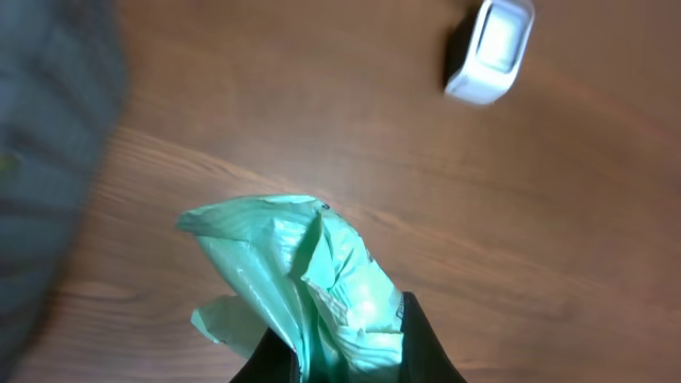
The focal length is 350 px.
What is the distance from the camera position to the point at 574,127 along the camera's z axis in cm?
62.7

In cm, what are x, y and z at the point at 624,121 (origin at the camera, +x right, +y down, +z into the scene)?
(56.3, -14.1, 68.2)

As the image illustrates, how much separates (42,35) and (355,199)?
370 millimetres

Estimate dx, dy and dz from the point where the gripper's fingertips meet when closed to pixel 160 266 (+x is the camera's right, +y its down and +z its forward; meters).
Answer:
(-0.194, 0.046, 0.273)

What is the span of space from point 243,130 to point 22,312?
270 millimetres

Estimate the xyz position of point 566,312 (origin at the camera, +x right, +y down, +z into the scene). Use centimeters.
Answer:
(37.0, 19.7, 56.3)

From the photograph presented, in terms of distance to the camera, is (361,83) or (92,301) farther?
(361,83)

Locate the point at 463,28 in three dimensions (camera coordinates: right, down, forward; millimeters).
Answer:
(178, -241, 503)

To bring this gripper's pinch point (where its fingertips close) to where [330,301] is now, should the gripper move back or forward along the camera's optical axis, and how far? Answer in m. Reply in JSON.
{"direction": "back", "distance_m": 0.023}

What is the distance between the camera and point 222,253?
8.4 centimetres

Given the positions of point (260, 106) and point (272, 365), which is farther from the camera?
point (260, 106)

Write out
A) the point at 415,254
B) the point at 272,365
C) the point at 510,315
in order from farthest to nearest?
the point at 510,315, the point at 415,254, the point at 272,365

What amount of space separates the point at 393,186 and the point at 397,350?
41.7cm

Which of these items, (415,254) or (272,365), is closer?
(272,365)

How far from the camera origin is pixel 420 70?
1.715 feet

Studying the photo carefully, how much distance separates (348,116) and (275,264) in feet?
1.339

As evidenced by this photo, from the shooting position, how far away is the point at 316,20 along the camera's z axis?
1.550 ft

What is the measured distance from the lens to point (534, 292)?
54.5 cm

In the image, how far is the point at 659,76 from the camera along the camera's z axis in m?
0.744

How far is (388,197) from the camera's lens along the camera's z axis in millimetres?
475

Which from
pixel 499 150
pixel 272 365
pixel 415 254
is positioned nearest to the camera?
pixel 272 365

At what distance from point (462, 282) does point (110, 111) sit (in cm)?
49.2

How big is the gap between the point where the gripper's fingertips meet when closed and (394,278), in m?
0.384

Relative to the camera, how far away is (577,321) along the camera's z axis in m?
0.568

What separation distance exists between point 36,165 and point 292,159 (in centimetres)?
24.7

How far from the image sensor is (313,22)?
0.470m

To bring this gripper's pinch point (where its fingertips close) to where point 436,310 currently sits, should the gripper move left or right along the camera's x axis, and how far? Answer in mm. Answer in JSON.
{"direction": "right", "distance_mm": 133}
